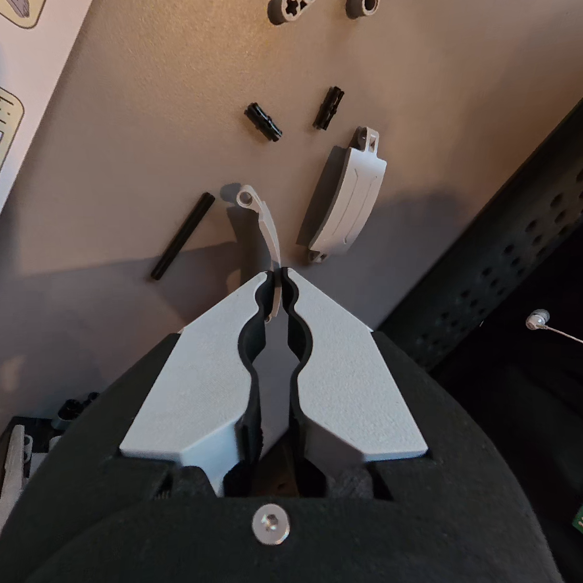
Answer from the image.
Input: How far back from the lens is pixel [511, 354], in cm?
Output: I'd estimate 27.9 cm.
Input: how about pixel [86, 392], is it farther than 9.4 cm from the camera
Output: Yes
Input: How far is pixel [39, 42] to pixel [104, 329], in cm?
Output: About 11.0 cm apart.
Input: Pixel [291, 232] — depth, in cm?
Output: I'd say 17.1 cm.
